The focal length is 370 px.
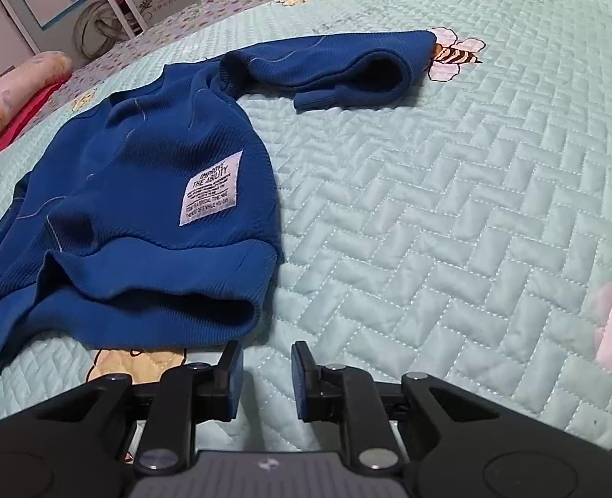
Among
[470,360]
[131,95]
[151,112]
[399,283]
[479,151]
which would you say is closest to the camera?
[470,360]

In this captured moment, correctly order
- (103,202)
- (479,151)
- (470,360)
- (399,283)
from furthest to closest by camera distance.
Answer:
(103,202) > (479,151) > (399,283) > (470,360)

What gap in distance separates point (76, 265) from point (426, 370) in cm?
23.5

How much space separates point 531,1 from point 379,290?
0.52 meters

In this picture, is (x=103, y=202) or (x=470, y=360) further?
(x=103, y=202)

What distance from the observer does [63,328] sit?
0.23 meters

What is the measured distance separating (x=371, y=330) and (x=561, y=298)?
0.303 feet

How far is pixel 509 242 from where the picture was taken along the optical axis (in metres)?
0.17

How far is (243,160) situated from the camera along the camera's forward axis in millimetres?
250

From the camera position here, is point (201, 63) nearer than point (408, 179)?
No

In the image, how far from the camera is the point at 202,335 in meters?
0.18

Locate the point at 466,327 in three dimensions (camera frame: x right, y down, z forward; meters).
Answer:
(0.071, 0.034, 0.150)

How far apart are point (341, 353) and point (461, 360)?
54 mm

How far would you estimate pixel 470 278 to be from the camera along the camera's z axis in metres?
0.17

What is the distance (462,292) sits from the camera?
6.37 inches

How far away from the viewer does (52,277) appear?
0.774 ft

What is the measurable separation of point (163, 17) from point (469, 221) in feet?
8.42

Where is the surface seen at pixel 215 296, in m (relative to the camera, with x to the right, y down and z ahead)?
(-0.045, 0.024, 0.181)

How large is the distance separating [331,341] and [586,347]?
120 millimetres

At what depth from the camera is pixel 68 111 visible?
30.17 inches

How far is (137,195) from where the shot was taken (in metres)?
0.28

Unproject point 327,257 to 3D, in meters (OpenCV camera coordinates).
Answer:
(0.012, 0.004, 0.203)

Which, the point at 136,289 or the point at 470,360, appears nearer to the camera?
the point at 470,360
